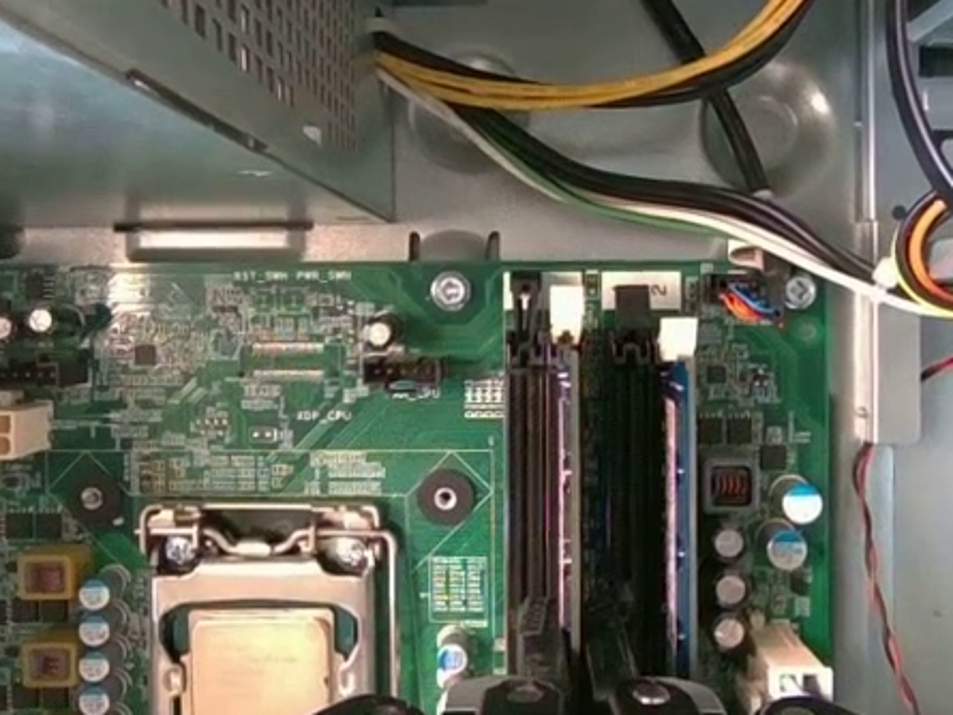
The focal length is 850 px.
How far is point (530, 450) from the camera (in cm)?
15.5
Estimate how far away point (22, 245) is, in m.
0.185
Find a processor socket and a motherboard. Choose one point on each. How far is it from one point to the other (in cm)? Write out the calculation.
Processor socket: at (273, 596), depth: about 17.3 cm
Motherboard: at (163, 510), depth: about 17.5 cm
Difference across the image: about 2.9 cm
Depth difference = 17.5 - 17.3 = 0.2 cm
Straight-line distance = sqrt(difference across the image^2 + depth difference^2) = sqrt(2.9^2 + 0.2^2) = 2.9 cm
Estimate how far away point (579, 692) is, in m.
0.119
